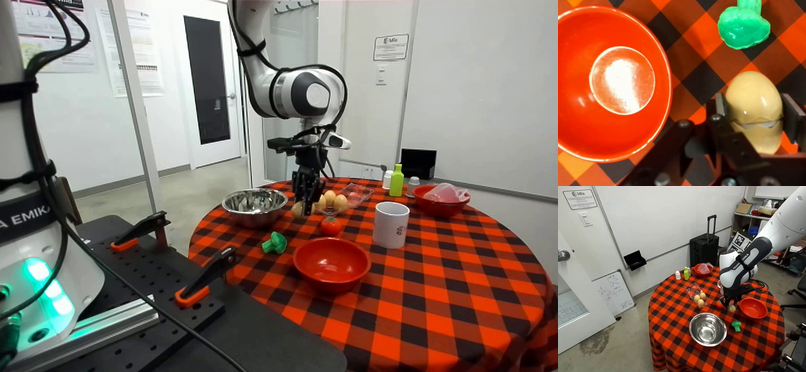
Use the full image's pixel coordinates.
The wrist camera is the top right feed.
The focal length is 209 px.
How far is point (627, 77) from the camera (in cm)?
26.4
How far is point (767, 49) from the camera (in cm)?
24.3
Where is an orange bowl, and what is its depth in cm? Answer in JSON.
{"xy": [560, 81], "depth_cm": 24.7}
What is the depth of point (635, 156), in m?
0.274
